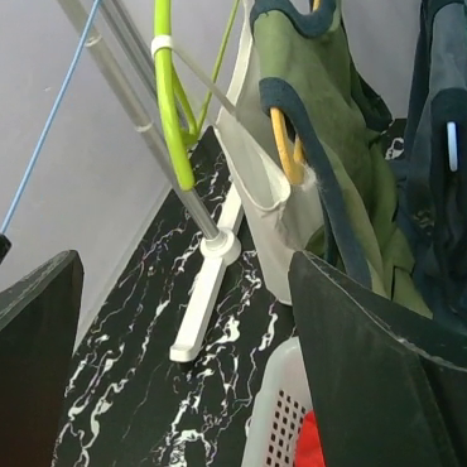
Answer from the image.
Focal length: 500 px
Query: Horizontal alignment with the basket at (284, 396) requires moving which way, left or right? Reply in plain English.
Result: Going by the photo, right.
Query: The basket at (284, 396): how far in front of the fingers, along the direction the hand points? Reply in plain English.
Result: 7.9 cm.
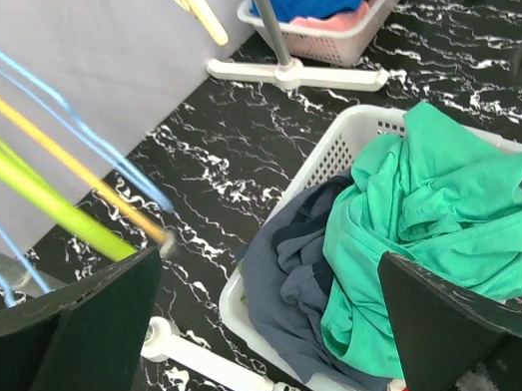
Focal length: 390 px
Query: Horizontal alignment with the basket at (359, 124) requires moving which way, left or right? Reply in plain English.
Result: Going by the photo, right.
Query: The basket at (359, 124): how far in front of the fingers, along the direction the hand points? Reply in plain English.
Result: 36.5 cm.
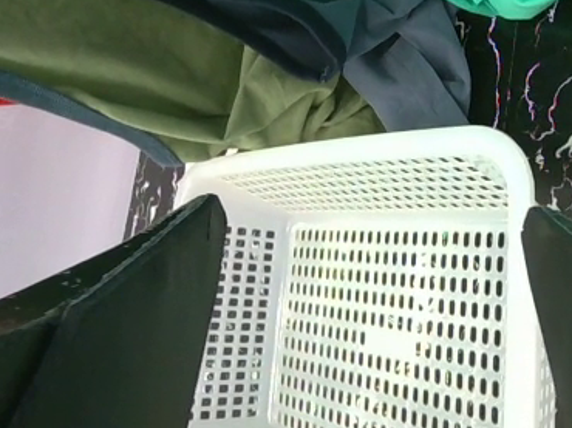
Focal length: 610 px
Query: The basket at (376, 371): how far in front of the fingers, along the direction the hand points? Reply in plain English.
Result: 7.8 cm.
